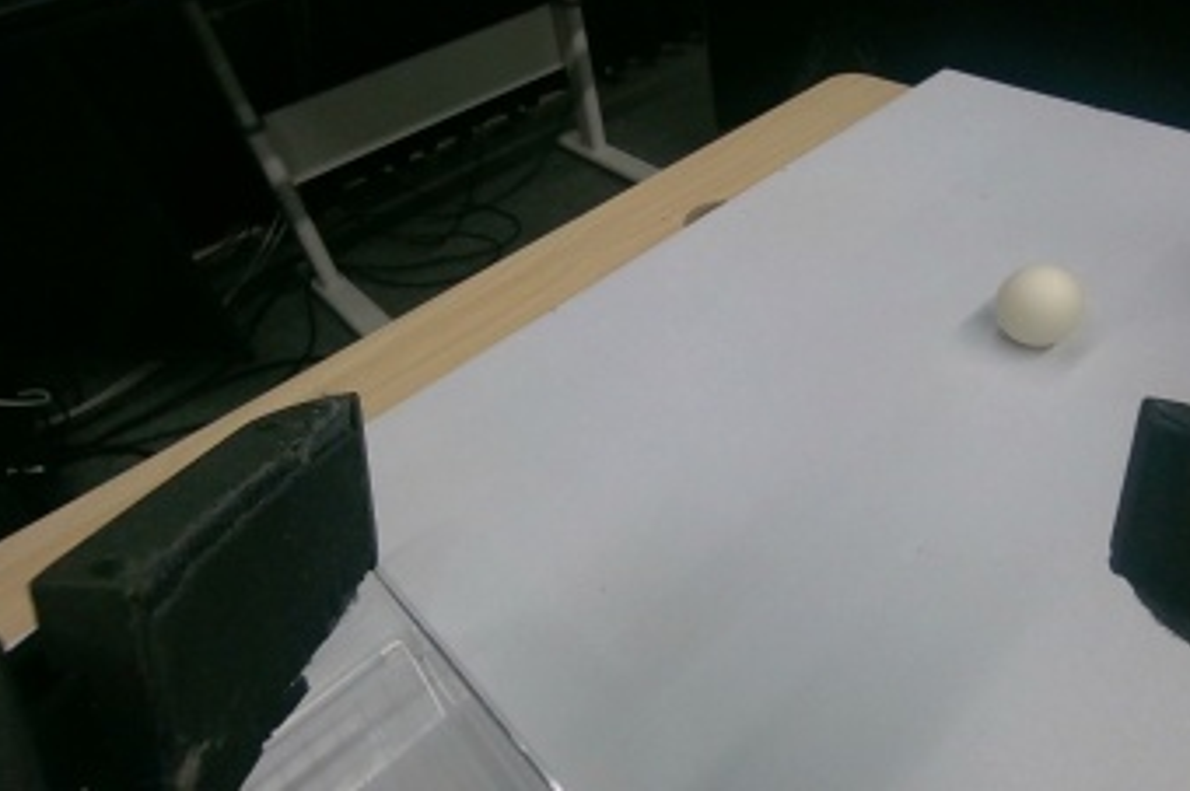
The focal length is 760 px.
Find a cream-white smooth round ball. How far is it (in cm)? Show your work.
Location: (1037, 299)
Endpoints: (1008, 336), (1069, 274)
Span in pixels = sqrt((1069 - 1008)^2 + (336 - 274)^2) = 87 px
Actual span: about 4.0 cm
Depth = focal length * actual span / span in pixels = 760 * 4.0 / 87 = 34.9 cm
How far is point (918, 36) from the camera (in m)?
1.028
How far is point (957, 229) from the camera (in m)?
0.462
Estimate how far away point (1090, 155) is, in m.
0.502
